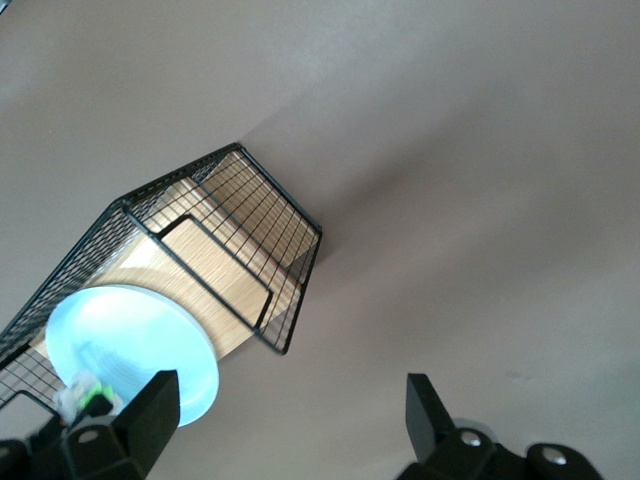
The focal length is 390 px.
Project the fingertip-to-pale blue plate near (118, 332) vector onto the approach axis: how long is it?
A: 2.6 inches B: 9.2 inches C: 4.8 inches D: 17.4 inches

B: 9.2 inches

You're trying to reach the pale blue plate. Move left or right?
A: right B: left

B: left

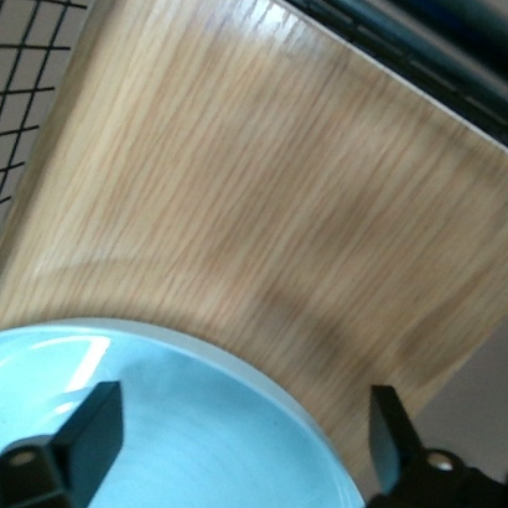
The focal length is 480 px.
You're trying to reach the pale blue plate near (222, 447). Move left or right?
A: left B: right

A: left

